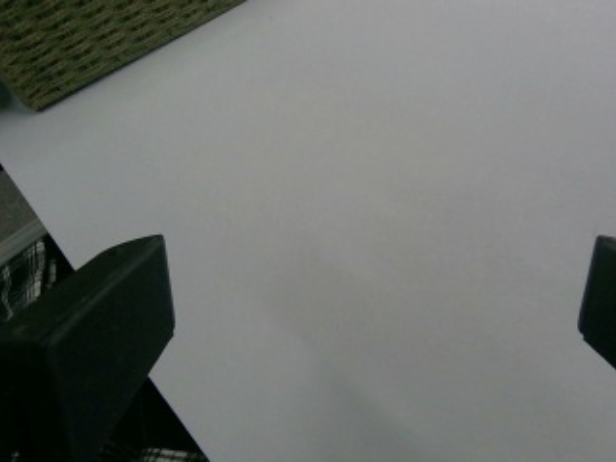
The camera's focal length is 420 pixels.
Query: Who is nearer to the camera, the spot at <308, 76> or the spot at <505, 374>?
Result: spot at <505, 374>
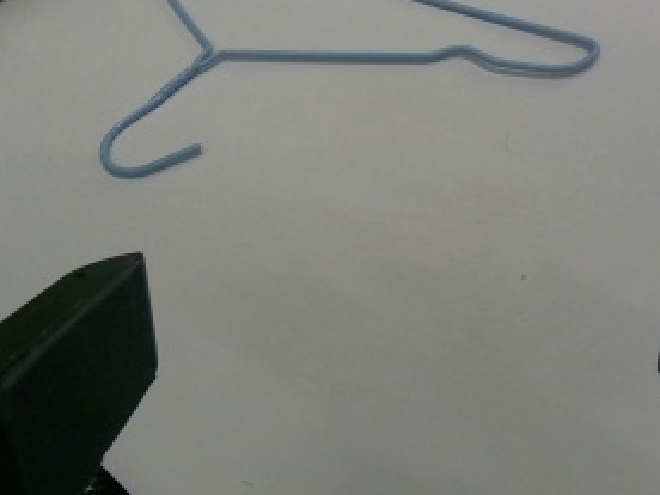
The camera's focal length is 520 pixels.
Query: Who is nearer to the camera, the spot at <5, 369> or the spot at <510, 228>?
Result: spot at <5, 369>
